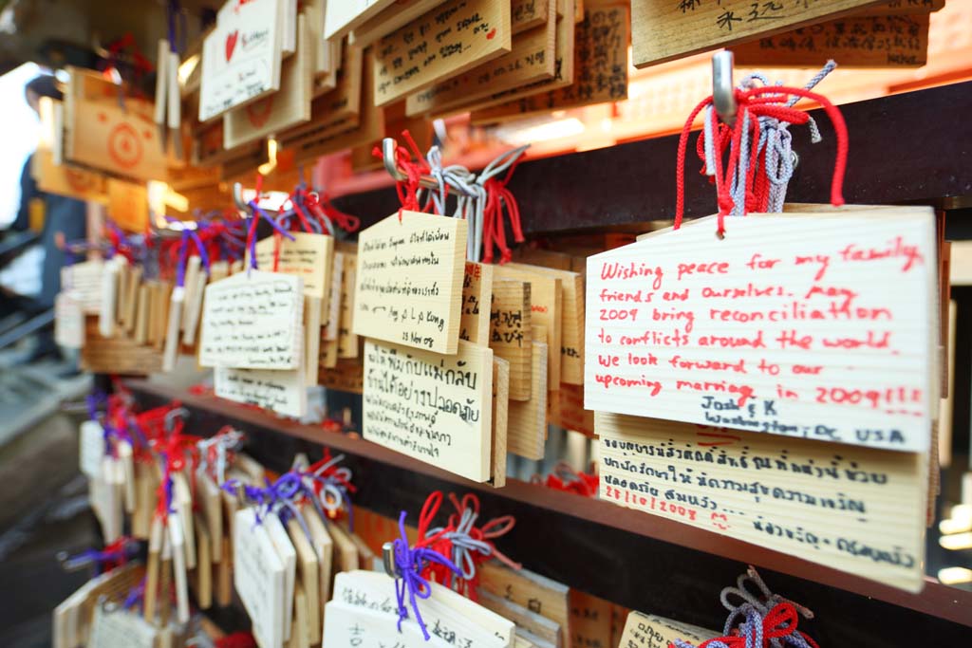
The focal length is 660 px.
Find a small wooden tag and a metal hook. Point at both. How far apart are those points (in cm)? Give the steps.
Small wooden tag: at (411, 281), depth ≈ 38.7 cm
Metal hook: at (723, 86), depth ≈ 26.3 cm
Gap across the image ≈ 15.4 cm
Depth gap = 38.7 - 26.3 = 12.4 cm
Straight-line distance = √(gap across the image² + depth gap²) = √(15.4² + 12.4²) = 19.8 cm
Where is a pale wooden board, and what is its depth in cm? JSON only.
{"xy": [797, 286], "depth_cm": 25.3}
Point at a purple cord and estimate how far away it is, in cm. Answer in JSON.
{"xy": [414, 575], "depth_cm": 42.7}
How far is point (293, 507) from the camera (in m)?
0.575
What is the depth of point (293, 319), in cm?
49.8
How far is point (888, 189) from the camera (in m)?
0.335
